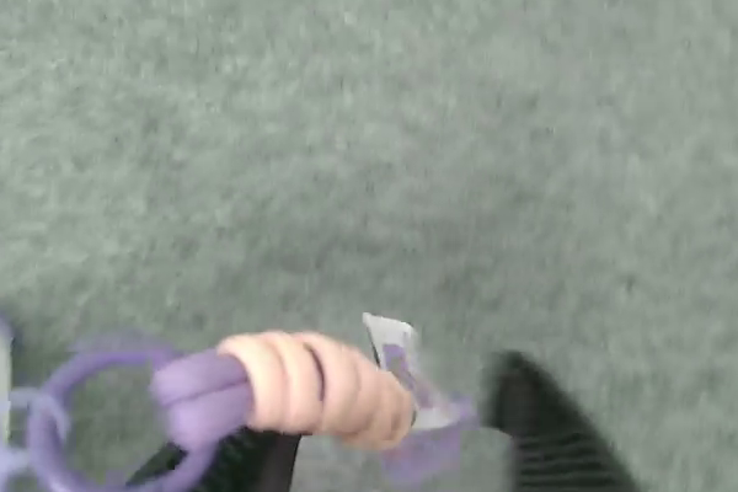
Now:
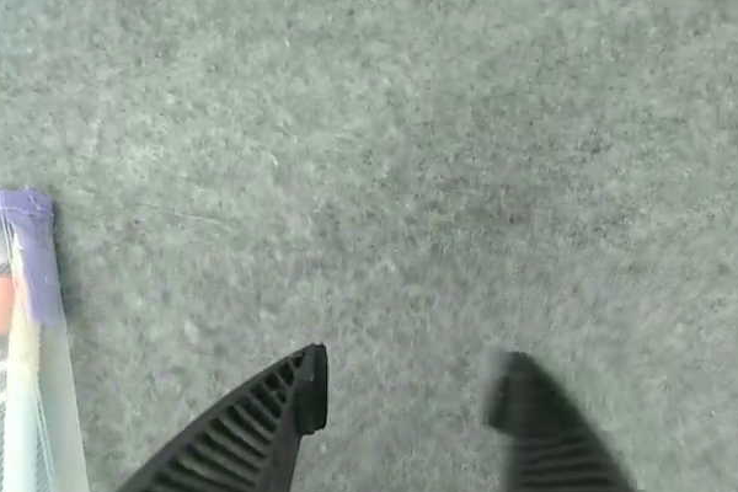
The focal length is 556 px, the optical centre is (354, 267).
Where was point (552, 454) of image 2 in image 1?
on the gripper
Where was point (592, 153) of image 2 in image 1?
out of view
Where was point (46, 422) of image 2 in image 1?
out of view
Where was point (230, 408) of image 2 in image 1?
on the gripper
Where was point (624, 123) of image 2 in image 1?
hidden
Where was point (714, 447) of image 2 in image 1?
out of view
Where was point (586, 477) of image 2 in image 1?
on the gripper
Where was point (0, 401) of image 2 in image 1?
out of view
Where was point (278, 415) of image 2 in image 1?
on the gripper
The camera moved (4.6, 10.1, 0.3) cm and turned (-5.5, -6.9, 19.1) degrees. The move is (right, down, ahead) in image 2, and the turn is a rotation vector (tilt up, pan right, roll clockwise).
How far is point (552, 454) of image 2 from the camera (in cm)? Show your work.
Same point in image 1: it moves with the camera, so can't triangulate
Depth by eye ≈ 9.4 cm
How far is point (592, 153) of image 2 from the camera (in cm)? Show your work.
Same point in image 1: out of view, so can't triangulate
Depth by eye ≈ 25.9 cm
